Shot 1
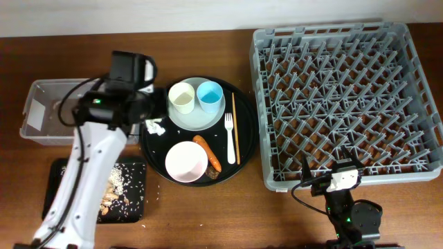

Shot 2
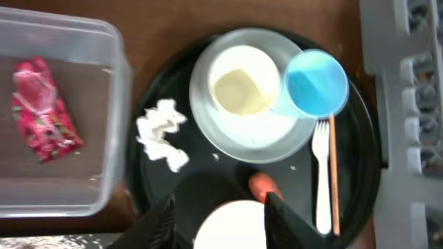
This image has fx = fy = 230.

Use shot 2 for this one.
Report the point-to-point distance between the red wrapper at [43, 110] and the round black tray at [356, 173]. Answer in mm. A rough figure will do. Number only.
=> 448
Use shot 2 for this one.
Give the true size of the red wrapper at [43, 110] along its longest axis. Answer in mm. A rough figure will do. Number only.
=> 126
